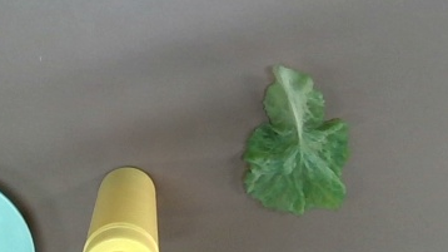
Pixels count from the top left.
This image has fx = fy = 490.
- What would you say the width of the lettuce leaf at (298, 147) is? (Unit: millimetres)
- 108 mm
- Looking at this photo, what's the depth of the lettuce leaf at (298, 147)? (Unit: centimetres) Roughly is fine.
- 52 cm
